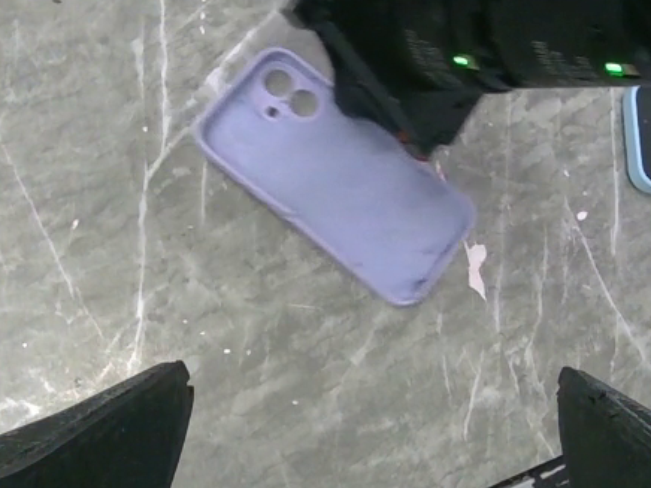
What lateral offset separates the light blue phone case @ (638, 176) from the gripper's fingertips?
(1) left 16cm
(2) right 16cm
(2)
How much does the wrist need to advance for the fingertips to be even with the light blue phone case @ (638, 176)?
(1) 25cm
(2) 86cm
(3) 46cm
(1)
